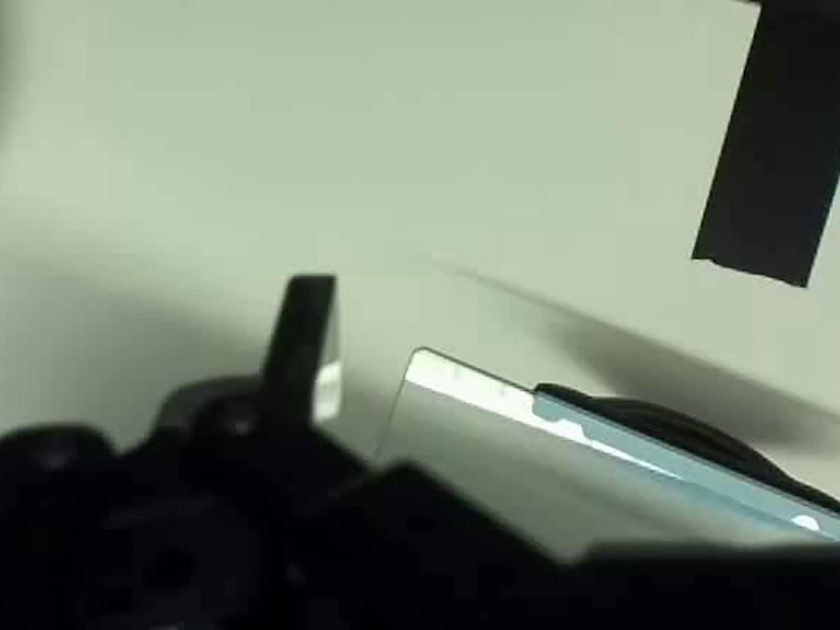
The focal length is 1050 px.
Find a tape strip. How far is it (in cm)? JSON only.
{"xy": [807, 69], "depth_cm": 44.2}
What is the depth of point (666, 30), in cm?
45.1
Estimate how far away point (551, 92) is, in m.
0.47
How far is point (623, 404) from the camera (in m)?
0.48
